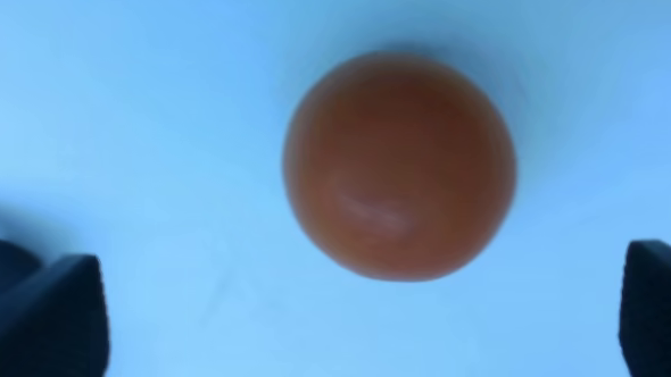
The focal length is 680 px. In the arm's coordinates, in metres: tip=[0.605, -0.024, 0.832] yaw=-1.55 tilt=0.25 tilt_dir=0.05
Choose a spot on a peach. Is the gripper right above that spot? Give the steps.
Peach: at (399, 164)
Where the gripper would land: (359, 196)
Gap right in the picture: about 0.010 m
Gap up in the picture: about 0.008 m
Picture right, in the arm's axes = (cos(yaw), sin(yaw)) = (cos(-1.55), sin(-1.55)) = (0.021, -1.000)
Picture up, in the arm's axes = (-sin(yaw), cos(yaw)) = (1.000, 0.021)
Move = gap right * picture right + gap up * picture up = 0.010 * (0.021, -1.000) + 0.008 * (1.000, 0.021) = (0.008, -0.010) m
Target = tip + move = (0.605, -0.024) + (0.008, -0.010) = (0.613, -0.034) m
Distance to move = sqrt(0.008^2 + (-0.010)^2) = 0.013 m
Lined up (within 0.02 m)? 0.013 < 0.02, so yes
